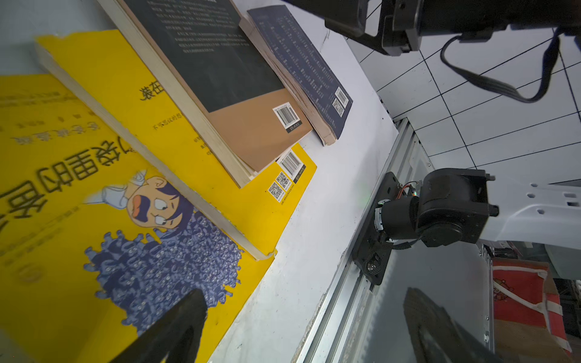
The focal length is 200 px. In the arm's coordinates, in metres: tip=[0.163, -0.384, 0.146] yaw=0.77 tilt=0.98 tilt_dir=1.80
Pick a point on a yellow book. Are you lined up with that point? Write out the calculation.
Yellow book: pixel (109, 246)
Going straight down, the gripper lands at: (229, 280)
Error right in the image ≈ -0.079 m
Error up in the image ≈ 0.024 m
Image right, in the arm's axes = (cos(yaw), sin(yaw)) = (cos(0.77), sin(0.77)) = (0.718, 0.696)
Image up, in the arm's axes = (-sin(yaw), cos(yaw)) = (-0.696, 0.718)
Move = error right × image right + error up × image up = -0.079 × (0.718, 0.696) + 0.024 × (-0.696, 0.718) = (-0.073, -0.038) m
Target = tip + move = (0.163, -0.384) + (-0.073, -0.038) = (0.090, -0.422) m
Distance to move = √((-0.073)² + (-0.038)²) = 0.082 m
Lined up (within 0.02 m)? 0.082 ≥ 0.02, so no
